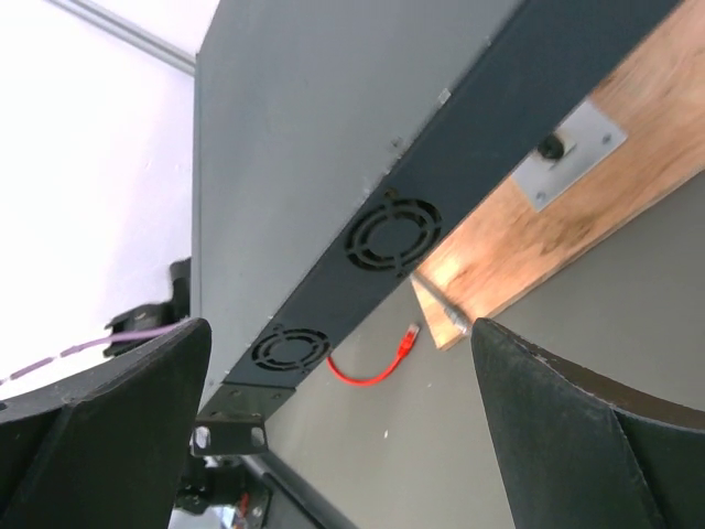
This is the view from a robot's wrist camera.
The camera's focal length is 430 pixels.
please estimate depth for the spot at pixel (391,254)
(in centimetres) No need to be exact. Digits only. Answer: 17
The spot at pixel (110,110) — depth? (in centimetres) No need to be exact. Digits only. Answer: 87
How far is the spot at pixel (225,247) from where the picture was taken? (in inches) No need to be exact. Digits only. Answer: 10
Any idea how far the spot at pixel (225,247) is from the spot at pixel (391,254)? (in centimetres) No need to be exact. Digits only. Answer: 12
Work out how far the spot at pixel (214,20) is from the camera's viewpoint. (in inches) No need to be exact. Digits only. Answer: 18
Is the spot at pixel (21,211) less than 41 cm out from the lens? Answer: No.
